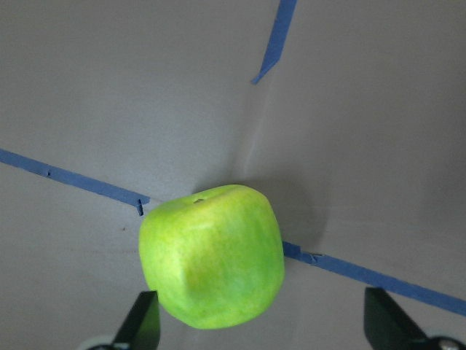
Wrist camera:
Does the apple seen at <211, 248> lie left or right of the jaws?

Left, as far as I can tell.

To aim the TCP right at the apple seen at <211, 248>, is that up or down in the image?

Up, in the image.

